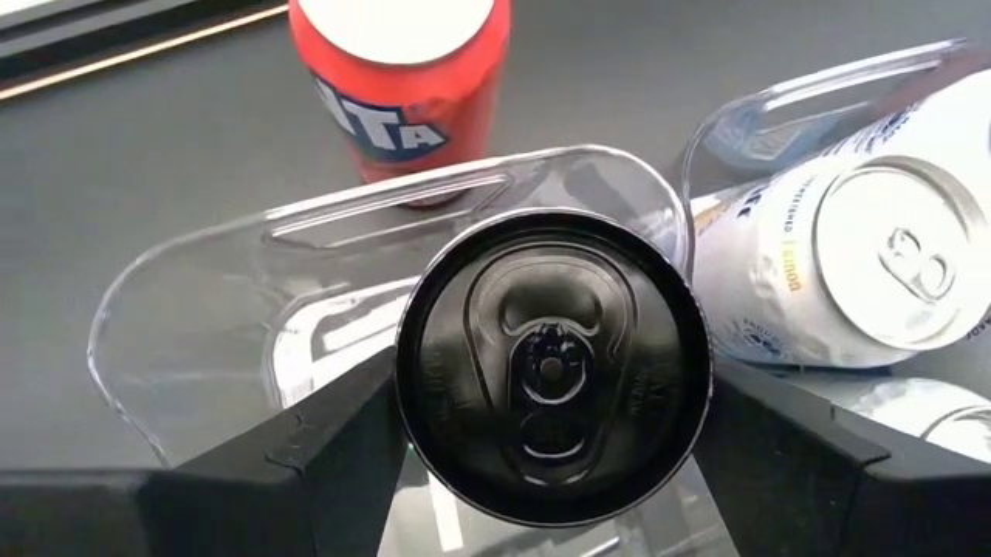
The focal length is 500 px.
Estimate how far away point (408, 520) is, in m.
0.235
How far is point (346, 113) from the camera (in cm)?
15.5
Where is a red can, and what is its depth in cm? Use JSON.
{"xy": [404, 56], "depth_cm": 13.1}
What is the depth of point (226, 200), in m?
0.245
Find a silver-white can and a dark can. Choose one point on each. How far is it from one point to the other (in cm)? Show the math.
Silver-white can: pixel (841, 279), depth: about 13.4 cm
Dark can: pixel (555, 356), depth: about 9.0 cm
Difference across the image: about 8.4 cm
Depth difference = 13.4 - 9.0 = 4.4 cm
Total distance = sqrt(difference across the image^2 + depth difference^2) = sqrt(8.4^2 + 4.4^2) = 9.5 cm
